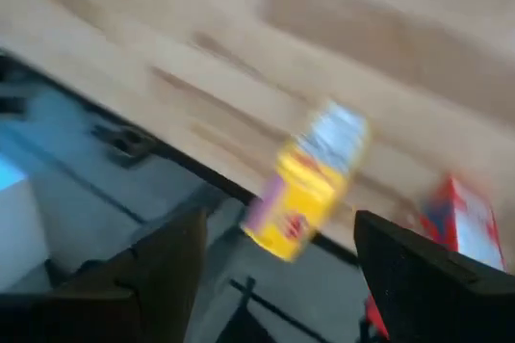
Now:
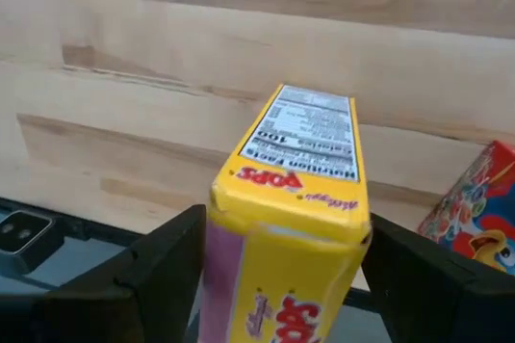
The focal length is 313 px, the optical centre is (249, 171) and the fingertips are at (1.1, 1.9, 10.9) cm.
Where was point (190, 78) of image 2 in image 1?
[269, 76]
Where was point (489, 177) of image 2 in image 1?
[434, 195]
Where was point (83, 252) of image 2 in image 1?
[162, 166]
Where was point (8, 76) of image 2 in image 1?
[152, 40]
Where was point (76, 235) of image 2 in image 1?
[159, 154]
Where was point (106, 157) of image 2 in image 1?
[200, 110]
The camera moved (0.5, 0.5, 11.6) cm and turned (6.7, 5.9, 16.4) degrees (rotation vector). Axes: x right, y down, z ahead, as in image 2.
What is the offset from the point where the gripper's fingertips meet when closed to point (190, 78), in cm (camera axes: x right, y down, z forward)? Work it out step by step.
In image 1: (269, 76)
Lens distortion: small
With the camera's turn undone = (269, 76) rotated by (-6.7, -5.9, -16.4) degrees = (215, 117)
Shift in y = 117 - 78 = 39 px
Pixels from centre = 117 - 171 = -54 px
Depth = (focal length · move down - pixels from centre · move ahead) / shift = (313 · 0.5 - (-54) · 11.6) / 39 = (156.5 - (-626.4)) / 39 = 782.9 / 39 = 20.1 cm
Right of the camera = (x - centre x) · depth / focal length = (190 - 249) · 20.1 / 313 = -3.8 cm
Down from the camera = (y - centre y) · depth / focal length = (78 - 171) · 20.1 / 313 = -6.0 cm
Offset = (right, down, depth) - fingertips = (-3.8, -6.0, 20.1) - (1.1, 1.9, 10.9) = (-4.9, -7.9, 9.2) cm
Would the fingertips close on that exact spot? no
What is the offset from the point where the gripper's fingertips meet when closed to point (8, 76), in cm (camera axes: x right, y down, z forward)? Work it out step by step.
In image 1: (152, 40)
Lens distortion: small
With the camera's turn undone = (152, 40) rotated by (-6.7, -5.9, -16.4) degrees = (91, 113)
Shift in x = 91 - 8 = 83 px
Pixels from centre = 91 - 249 = -158 px
Depth = (focal length · move right - pixels from centre · move ahead) / shift = (313 · 0.5 - (-158) · 11.6) / 83 = (156.5 - (-1832.8)) / 83 = 1989.3 / 83 = 24.0 cm
Right of the camera ≈ -18.8 cm
Down from the camera ≈ -7.3 cm
Offset = (right, down, depth) - fingertips = (-18.8, -7.3, 24.0) - (1.1, 1.9, 10.9) = (-19.9, -9.2, 13.1) cm
Would the fingertips close on that exact spot? no
